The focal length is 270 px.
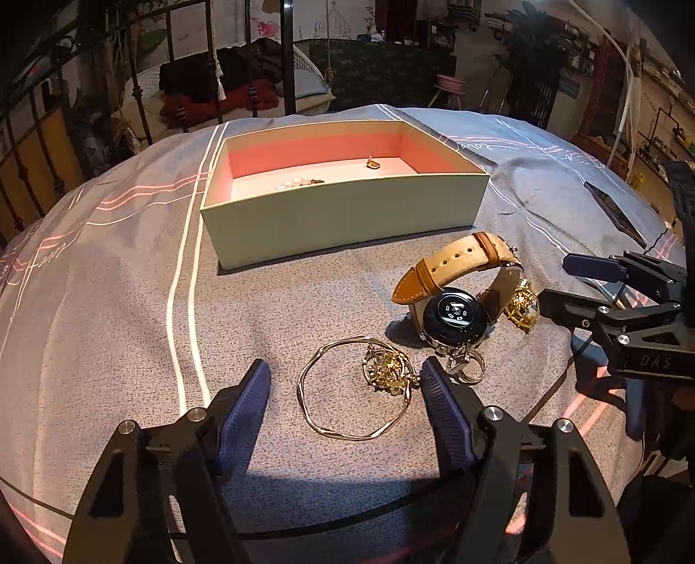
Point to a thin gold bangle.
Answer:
(354, 391)

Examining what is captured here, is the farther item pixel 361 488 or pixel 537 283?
pixel 537 283

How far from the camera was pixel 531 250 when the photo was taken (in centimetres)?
17.2

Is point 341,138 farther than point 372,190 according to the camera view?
Yes

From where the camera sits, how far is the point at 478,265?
0.097 meters

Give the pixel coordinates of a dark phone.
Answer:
[613,213]

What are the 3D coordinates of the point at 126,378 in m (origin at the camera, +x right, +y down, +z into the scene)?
(-0.119, 0.047, 0.101)

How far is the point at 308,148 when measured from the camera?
249mm

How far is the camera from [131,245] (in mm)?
170

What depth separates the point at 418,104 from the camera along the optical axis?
2.271m

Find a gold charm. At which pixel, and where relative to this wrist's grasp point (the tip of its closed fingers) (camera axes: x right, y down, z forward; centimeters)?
[385, 369], offset (1.8, 0.1, -1.2)

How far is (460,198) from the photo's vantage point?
0.566ft

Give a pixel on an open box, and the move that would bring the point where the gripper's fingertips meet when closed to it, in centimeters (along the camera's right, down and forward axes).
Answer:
(348, 217), offset (0.1, -8.1, 2.9)

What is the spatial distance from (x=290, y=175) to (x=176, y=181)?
143 mm

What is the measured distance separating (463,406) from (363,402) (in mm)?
46

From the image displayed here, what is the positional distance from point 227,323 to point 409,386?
0.317 feet

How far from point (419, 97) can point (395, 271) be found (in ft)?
9.863

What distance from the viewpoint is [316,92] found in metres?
1.097

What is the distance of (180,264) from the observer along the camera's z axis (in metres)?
0.160

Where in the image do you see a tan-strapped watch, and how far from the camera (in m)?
(456, 313), 0.130 m

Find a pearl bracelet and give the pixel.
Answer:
(296, 185)

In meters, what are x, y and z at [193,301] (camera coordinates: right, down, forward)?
(-0.089, 0.005, 0.137)

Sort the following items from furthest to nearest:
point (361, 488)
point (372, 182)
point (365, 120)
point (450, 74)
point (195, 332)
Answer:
point (450, 74) > point (365, 120) > point (372, 182) > point (195, 332) > point (361, 488)
